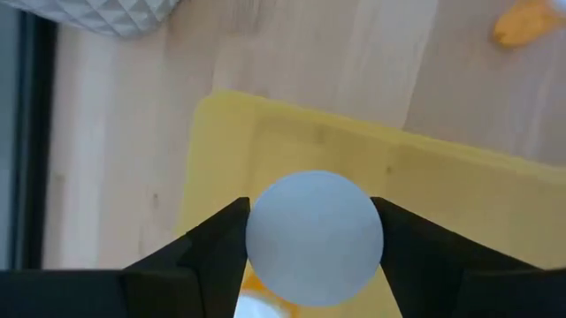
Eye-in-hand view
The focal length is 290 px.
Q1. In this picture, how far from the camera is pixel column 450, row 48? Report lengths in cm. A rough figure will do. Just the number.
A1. 17

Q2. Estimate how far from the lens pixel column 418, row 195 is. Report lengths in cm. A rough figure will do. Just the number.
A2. 19

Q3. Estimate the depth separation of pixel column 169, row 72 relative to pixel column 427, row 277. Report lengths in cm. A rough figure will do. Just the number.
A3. 16

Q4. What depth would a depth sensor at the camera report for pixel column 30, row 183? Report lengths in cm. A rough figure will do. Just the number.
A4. 27

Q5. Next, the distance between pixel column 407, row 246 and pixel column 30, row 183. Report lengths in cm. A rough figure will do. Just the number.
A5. 33

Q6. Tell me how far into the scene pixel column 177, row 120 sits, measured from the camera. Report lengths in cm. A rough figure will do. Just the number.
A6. 23

